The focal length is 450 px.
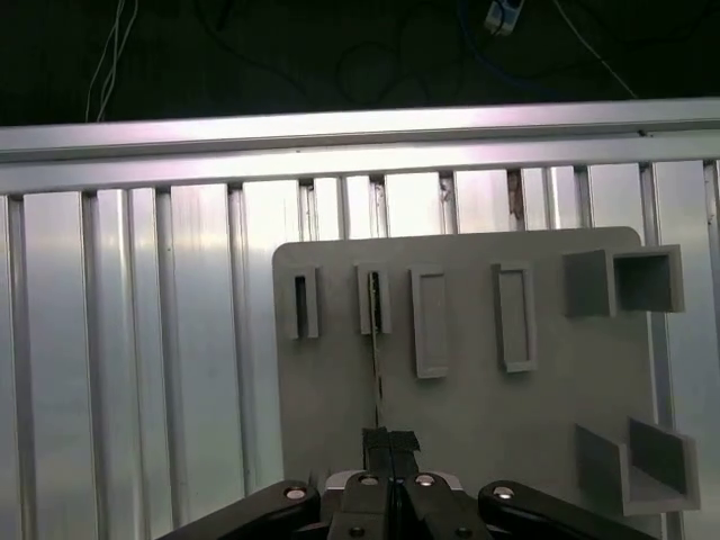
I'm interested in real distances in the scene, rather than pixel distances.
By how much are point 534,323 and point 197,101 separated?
1.062m

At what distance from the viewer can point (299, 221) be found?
0.251m

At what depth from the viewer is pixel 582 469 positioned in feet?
0.790

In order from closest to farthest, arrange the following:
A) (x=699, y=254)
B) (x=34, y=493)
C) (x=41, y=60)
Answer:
(x=34, y=493) → (x=699, y=254) → (x=41, y=60)

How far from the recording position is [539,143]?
25.8 cm

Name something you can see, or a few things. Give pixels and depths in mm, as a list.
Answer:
- grey fixture plate [473,416]: 243 mm

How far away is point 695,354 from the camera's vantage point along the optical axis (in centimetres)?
25.8

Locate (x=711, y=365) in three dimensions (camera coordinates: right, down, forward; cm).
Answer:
(20.7, 5.2, 25.9)

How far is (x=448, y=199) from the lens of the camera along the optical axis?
0.255 meters

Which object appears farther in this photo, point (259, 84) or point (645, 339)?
point (259, 84)

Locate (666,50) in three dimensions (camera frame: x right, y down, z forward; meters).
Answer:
(0.794, -0.584, 1.134)

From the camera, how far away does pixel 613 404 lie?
0.247 metres

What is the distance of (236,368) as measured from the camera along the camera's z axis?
0.246 m

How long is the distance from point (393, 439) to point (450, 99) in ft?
3.562

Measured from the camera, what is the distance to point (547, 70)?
3.649ft

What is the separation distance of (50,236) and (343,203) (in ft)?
0.535

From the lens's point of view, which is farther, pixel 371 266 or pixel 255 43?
pixel 255 43

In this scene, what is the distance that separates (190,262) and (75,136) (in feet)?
0.309
